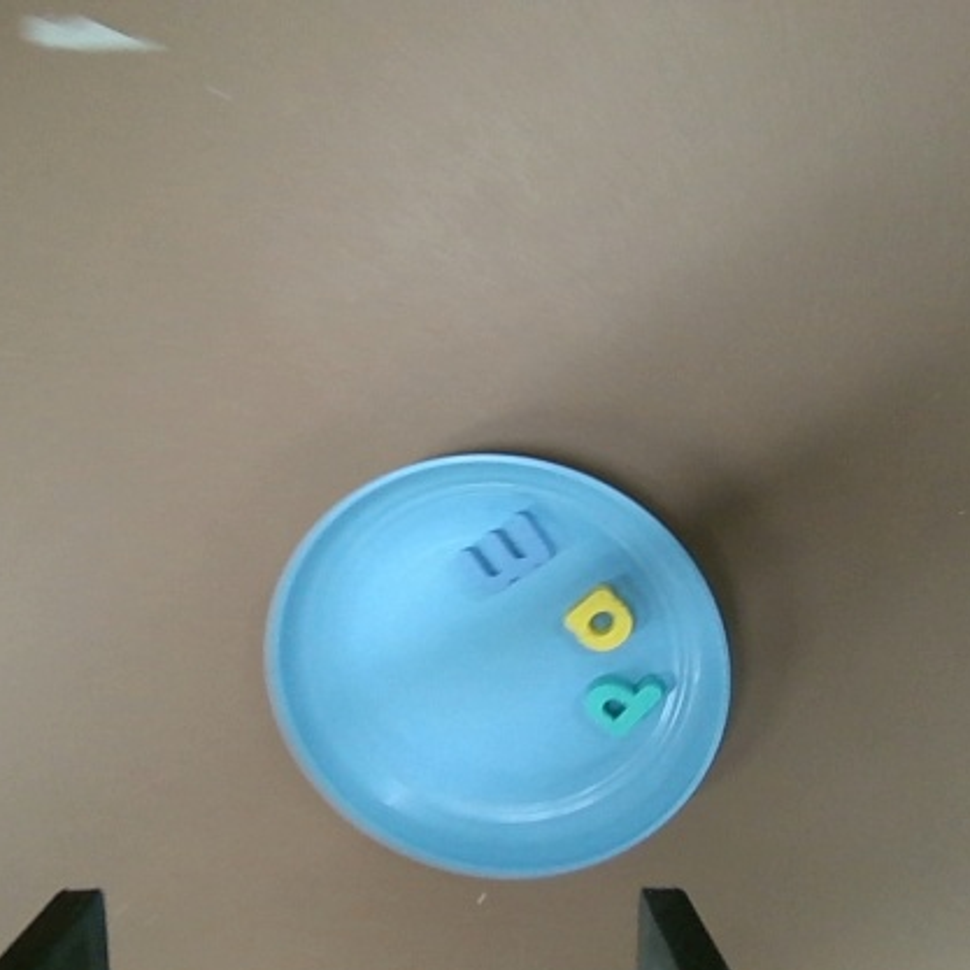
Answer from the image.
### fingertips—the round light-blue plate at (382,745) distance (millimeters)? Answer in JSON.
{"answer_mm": 258}

